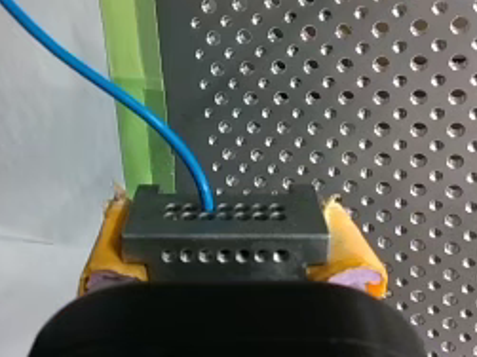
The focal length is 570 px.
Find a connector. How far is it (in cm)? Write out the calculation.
Pixel: (228, 213)
Endpoints: (122, 232), (327, 232)
Span in the image = 327 − 122 = 205 px
Physical span ≈ 4.1 cm
Depth = focal length × physical span ÷ span in the image = 570 × 4.1 ÷ 205 = 11.4 cm
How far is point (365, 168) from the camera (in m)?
0.36
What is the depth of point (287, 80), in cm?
35.1
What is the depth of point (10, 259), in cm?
53.4
